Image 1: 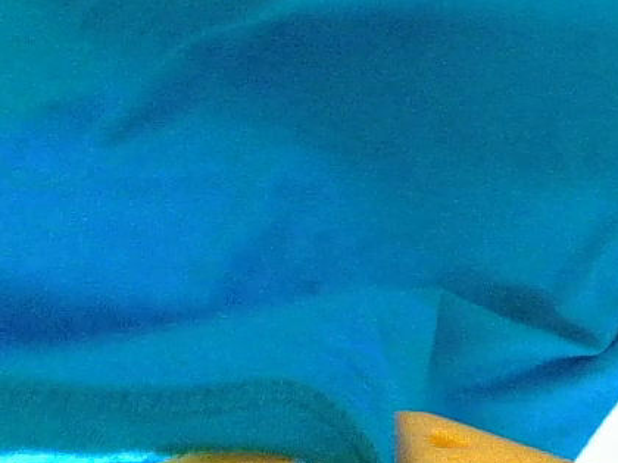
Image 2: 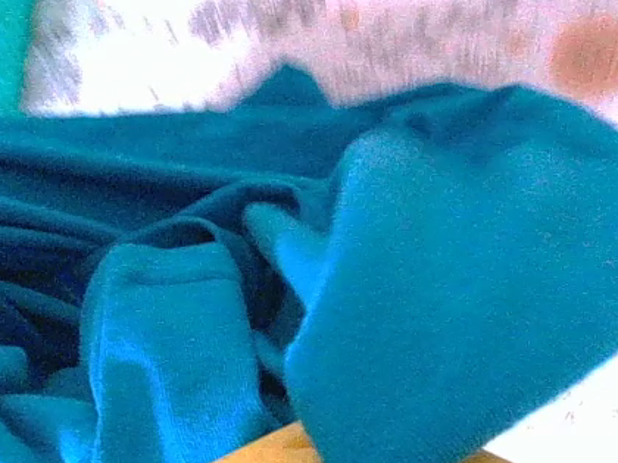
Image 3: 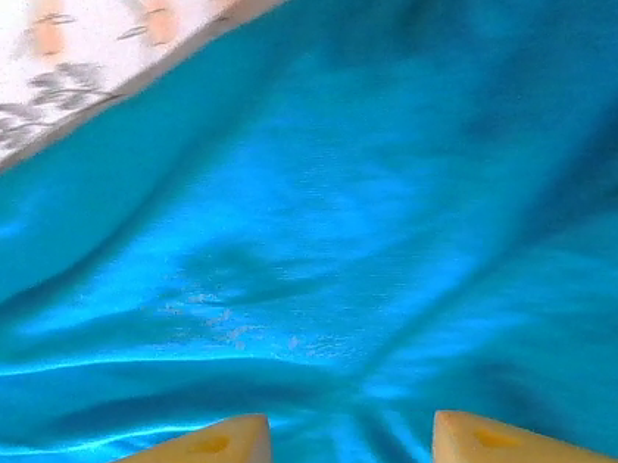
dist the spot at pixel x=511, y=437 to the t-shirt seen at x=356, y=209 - 2.8 inches
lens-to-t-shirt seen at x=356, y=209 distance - 5.5 inches
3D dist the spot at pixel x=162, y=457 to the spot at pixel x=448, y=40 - 3.6 inches
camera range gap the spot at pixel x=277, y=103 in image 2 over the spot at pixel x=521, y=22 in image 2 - 2.1 inches
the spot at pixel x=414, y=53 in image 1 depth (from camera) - 9.2 inches
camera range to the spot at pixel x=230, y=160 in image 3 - 5.9 inches
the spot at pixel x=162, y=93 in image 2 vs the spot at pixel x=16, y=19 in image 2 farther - the spot at pixel x=16, y=19 in image 2
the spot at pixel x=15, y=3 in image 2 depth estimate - 19.9 inches
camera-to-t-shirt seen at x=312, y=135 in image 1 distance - 9.5 inches
